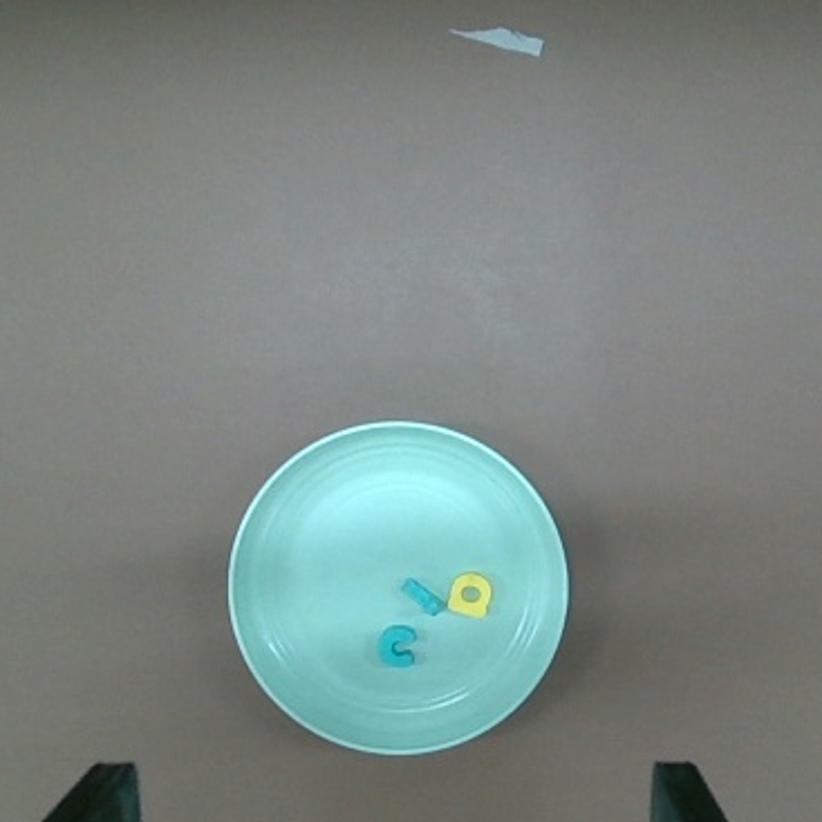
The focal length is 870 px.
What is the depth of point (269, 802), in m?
0.541
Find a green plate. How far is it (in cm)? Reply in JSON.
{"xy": [384, 505], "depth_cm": 52.4}
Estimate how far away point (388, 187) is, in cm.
51.3
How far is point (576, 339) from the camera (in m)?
0.521
